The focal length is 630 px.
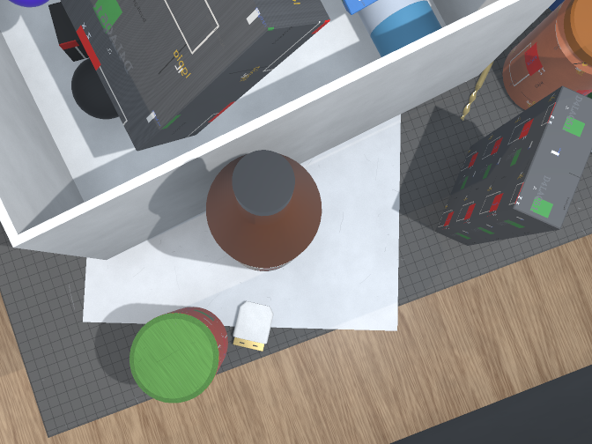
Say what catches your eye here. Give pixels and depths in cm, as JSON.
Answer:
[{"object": "jar", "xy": [580, 48], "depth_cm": 48.8}, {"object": "can", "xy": [178, 354], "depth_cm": 46.6}, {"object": "plug", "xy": [253, 325], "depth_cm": 58.2}, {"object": "box", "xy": [524, 171], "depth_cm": 42.6}]

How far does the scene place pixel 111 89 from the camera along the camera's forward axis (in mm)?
453

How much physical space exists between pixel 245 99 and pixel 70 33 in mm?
166

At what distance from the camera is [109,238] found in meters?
0.493

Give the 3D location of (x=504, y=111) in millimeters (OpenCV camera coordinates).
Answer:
(204, -108, 623)

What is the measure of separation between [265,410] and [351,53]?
3.008ft

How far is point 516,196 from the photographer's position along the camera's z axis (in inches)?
16.49

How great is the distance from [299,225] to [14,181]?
192 millimetres

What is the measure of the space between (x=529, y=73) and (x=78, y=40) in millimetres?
402

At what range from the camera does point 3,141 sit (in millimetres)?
435

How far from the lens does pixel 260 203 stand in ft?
0.982

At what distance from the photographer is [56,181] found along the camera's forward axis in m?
0.528

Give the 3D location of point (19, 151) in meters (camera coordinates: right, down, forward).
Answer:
(-0.203, -0.052, 0.464)

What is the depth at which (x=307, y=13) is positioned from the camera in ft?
1.223

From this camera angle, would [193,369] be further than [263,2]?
Yes

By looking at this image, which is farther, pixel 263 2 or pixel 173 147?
pixel 173 147

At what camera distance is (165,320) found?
46.8 centimetres

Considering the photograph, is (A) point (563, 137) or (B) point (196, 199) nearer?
(A) point (563, 137)
